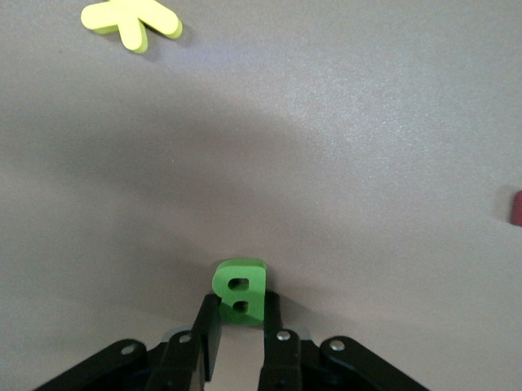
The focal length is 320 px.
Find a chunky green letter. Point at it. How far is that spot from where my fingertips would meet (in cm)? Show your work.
Where the fingertips would meet: pixel (241, 311), depth: about 16.4 cm
Chunky green letter: pixel (240, 278), depth: about 15.0 cm
Ahead = object depth - fingertip depth = 15.0 - 16.4 = -1.4 cm
Right of the fingertips: about 0.0 cm
Down from the fingertips: about -2.1 cm
Straight-line distance = sqrt(ahead^2 + right^2 + down^2) = sqrt((-1.4)^2 + 0.0^2 + (-2.1)^2) = 2.5 cm
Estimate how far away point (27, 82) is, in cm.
13.2
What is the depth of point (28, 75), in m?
0.131
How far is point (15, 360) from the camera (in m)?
0.162
